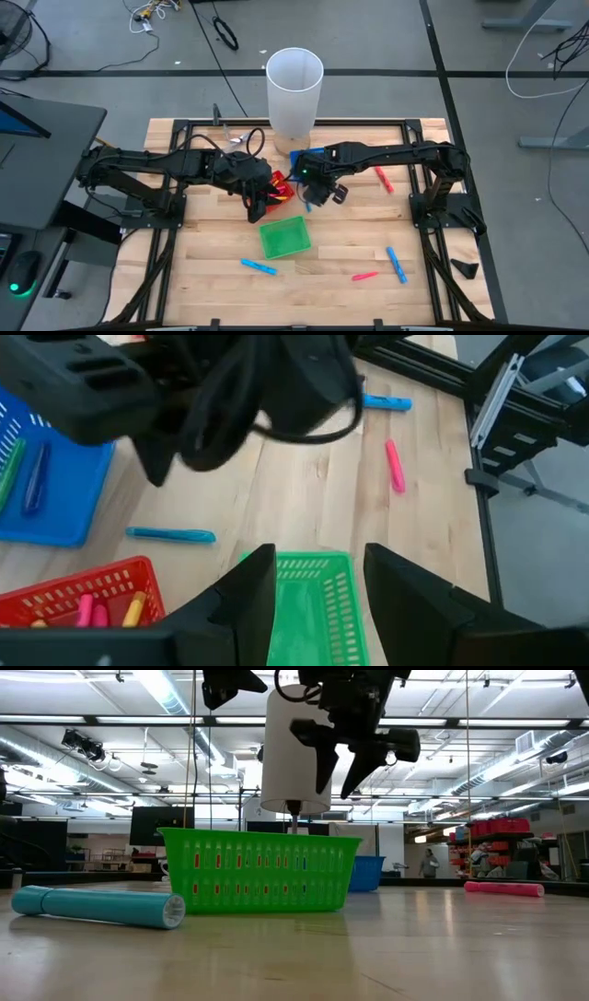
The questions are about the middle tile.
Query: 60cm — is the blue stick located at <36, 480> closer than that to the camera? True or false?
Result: True
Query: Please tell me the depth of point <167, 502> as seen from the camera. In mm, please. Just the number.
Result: 370
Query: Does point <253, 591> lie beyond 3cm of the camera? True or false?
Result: True
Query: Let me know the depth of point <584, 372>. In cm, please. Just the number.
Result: 133.2
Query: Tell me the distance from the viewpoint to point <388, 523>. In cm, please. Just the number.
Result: 45.0
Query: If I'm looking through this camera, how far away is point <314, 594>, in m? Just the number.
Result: 0.369
